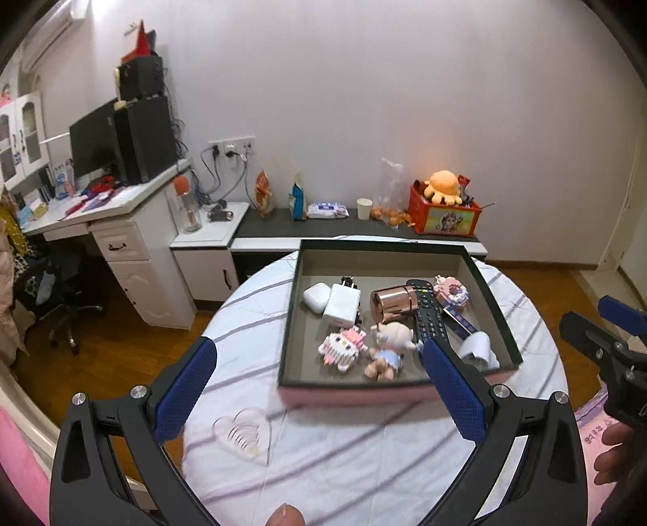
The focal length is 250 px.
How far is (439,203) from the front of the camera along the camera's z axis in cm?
99.1

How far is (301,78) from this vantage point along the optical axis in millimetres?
868

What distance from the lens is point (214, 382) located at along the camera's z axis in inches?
10.12

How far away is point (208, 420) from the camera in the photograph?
8.61 inches

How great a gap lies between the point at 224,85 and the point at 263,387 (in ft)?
3.978

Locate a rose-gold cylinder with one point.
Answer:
(394,304)

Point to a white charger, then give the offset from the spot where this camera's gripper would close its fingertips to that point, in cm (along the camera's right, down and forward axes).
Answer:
(343, 304), offset (3.2, 1.3, 17.8)

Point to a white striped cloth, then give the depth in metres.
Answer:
(324, 457), 0.195 metres

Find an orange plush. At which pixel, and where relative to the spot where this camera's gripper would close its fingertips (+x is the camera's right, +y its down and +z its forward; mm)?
[443, 185], offset (569, -399, 846)

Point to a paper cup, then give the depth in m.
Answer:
(364, 208), 1.139 m

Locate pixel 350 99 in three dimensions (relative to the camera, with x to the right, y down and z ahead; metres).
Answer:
(0.147, -0.743, 0.925)

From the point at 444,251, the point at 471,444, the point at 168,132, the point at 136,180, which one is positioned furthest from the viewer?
the point at 168,132

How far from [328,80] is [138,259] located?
43.68 inches

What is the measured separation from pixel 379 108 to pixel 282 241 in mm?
754

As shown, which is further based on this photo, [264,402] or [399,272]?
[399,272]

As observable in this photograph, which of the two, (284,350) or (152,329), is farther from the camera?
(152,329)

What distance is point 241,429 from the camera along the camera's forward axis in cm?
21.5

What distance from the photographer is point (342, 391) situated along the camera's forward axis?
0.214 metres

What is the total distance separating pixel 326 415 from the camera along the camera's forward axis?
0.233 meters

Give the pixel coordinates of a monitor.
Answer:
[97,146]

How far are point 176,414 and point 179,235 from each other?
45.53 inches

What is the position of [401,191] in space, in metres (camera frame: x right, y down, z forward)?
(0.416, -0.370, 1.150)

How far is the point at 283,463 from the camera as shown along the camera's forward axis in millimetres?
188
